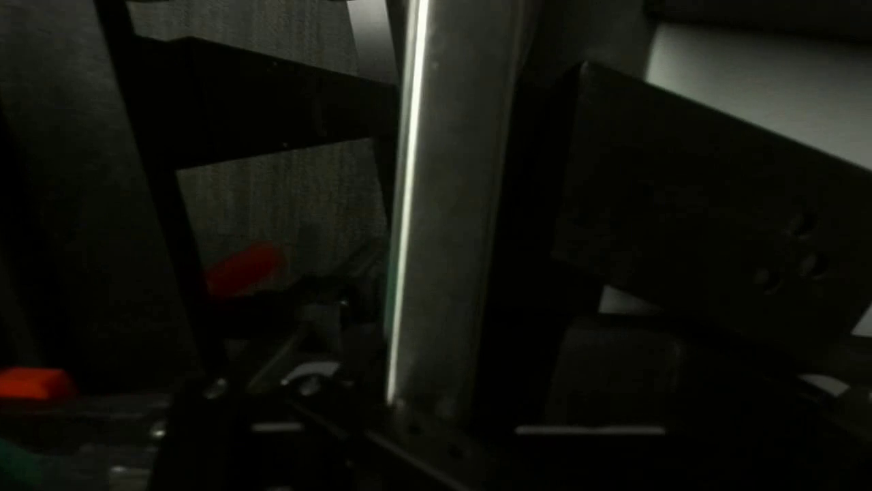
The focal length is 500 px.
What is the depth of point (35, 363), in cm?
16.4
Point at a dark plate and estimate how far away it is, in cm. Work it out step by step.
Position in the image: (716, 198)
Opposite edges: (680, 309), (752, 125)
Span in pixels = √((752 - 680)² + (309 - 125)²) = 198 px
Actual span ≈ 4.5 cm
Depth = focal length × actual span / span in pixels = 500 × 4.5 / 198 = 11.4 cm
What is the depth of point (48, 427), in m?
0.14
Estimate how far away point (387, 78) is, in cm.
88.0
